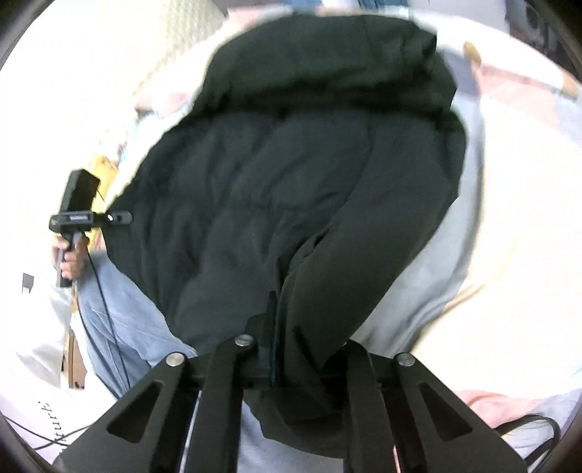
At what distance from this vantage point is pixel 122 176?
65.0cm

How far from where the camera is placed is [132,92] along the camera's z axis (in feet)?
2.277

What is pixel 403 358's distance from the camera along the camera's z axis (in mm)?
67

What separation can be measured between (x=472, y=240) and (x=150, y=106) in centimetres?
114.7

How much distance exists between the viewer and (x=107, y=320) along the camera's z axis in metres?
0.299

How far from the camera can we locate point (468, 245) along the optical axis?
170 millimetres

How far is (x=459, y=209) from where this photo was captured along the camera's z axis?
7.13 inches

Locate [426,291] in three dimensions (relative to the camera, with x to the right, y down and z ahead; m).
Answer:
(0.134, 0.051, 0.181)

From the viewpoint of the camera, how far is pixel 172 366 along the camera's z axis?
6.5 cm

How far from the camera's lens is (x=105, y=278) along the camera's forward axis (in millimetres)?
322

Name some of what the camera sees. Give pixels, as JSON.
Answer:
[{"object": "jacket", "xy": [309, 189]}]

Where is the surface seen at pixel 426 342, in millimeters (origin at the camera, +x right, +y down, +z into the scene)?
(138, 103, 173)

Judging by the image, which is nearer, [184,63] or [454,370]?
[454,370]

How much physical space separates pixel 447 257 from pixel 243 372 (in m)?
0.204

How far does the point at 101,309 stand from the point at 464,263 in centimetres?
56.0

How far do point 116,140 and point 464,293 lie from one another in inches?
49.64

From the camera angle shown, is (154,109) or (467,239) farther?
(154,109)

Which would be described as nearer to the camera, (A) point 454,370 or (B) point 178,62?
(A) point 454,370
